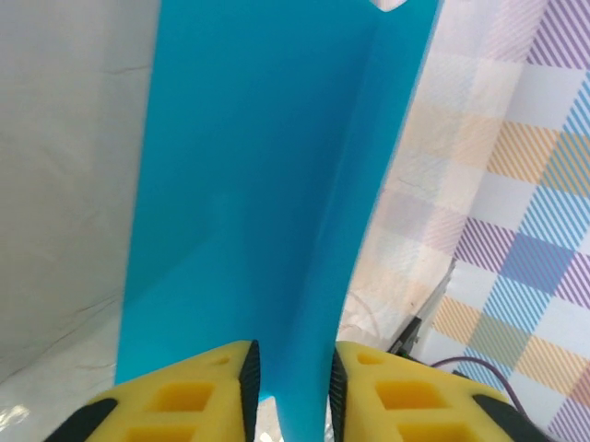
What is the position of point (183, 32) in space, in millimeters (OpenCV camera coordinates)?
(-25, -44, 84)

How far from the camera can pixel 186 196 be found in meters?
0.10

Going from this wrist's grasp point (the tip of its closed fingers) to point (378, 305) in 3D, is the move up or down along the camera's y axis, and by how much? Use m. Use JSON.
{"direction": "down", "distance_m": 0.040}

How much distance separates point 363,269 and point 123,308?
186mm

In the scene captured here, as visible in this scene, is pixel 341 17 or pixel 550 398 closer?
pixel 341 17

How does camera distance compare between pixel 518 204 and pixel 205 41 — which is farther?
pixel 518 204

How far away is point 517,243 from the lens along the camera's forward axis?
2.027 feet

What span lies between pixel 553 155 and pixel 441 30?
0.47 m

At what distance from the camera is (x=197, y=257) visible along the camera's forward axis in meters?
0.11

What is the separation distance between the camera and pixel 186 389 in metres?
0.07

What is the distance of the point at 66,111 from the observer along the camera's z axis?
71 mm

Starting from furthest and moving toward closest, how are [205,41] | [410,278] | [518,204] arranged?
[518,204], [410,278], [205,41]

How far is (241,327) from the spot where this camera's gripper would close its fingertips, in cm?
5.7

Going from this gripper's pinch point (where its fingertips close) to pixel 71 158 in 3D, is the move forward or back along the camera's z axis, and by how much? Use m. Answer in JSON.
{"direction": "back", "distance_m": 0.018}

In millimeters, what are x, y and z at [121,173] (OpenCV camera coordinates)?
(-39, -11, 84)

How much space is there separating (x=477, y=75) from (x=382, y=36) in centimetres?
22.5

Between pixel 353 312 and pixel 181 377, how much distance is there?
21.8cm

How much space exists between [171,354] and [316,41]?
116mm

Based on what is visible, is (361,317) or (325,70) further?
(361,317)

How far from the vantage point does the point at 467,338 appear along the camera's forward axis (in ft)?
2.34

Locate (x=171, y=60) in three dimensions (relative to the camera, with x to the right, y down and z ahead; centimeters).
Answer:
(-2.8, -3.8, 8.4)

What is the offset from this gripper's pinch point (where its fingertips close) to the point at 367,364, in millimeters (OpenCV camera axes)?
(16, -5, -17)

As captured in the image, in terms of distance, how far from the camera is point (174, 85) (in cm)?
8.7

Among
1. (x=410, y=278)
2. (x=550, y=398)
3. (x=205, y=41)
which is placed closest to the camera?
(x=205, y=41)

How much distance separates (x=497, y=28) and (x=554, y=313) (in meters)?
0.52

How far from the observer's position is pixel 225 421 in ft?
0.20

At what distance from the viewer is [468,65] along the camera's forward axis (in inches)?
11.21
